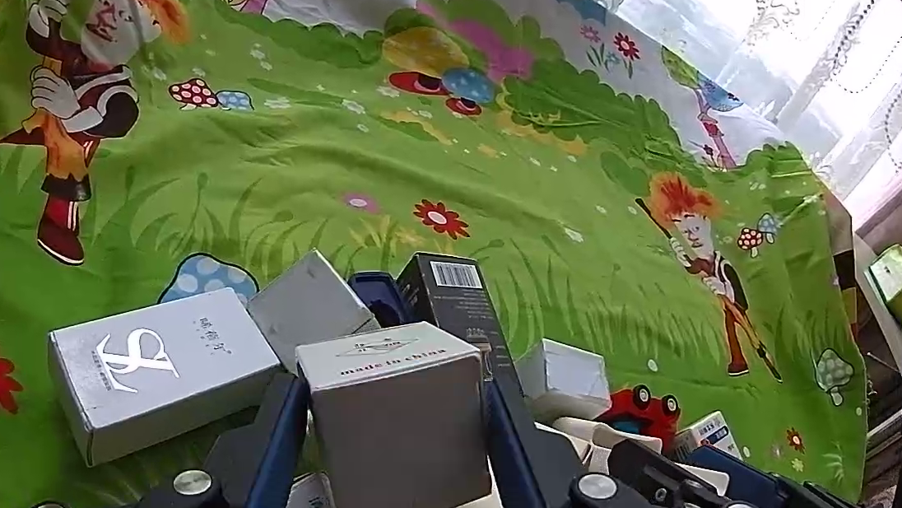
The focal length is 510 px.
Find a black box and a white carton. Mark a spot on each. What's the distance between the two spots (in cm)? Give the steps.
Black box: at (444, 292), depth: about 24.8 cm
White carton: at (393, 396), depth: about 10.7 cm
Gap in the image plane: about 2.8 cm
Depth gap = 24.8 - 10.7 = 14.1 cm
Straight-line distance = sqrt(gap in the image plane^2 + depth gap^2) = sqrt(2.8^2 + 14.1^2) = 14.4 cm
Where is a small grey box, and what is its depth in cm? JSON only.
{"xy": [151, 374], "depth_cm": 16.1}
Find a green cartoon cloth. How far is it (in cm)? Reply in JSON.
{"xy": [252, 69], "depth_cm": 37.8}
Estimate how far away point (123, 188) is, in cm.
25.0
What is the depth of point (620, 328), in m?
0.34
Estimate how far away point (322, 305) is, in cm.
20.3
